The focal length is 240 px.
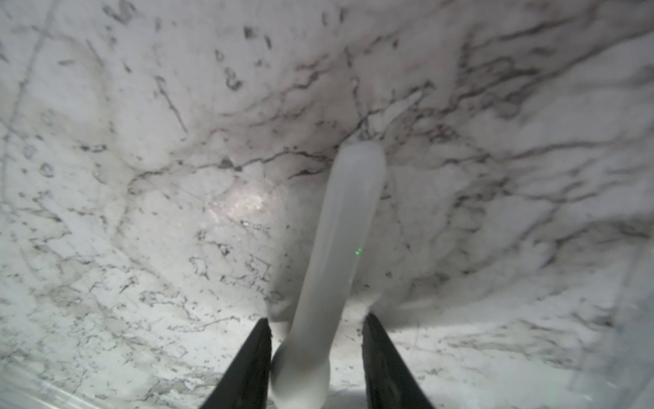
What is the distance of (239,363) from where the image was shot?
70 mm

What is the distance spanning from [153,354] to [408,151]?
0.504ft

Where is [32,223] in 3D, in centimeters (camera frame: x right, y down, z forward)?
(-11.0, 0.7, 8.2)

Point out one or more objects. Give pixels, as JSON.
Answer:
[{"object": "white pestle", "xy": [339, 251]}]

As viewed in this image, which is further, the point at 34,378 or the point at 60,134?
the point at 34,378

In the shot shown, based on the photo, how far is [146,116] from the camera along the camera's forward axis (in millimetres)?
61

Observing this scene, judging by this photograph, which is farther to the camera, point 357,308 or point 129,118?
point 357,308

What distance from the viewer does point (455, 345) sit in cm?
10.0

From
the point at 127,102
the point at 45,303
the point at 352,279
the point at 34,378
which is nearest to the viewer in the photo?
the point at 127,102

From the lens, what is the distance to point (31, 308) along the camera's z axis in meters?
0.110

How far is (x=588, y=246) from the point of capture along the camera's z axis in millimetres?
73

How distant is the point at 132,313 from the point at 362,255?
0.109 meters

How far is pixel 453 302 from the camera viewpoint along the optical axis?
0.290ft

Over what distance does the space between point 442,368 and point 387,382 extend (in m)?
0.055

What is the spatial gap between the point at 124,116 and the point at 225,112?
29 mm

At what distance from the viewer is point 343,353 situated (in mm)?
108

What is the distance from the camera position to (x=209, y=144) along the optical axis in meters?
0.064

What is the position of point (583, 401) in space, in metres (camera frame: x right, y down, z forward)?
(0.109, 0.079, 0.113)
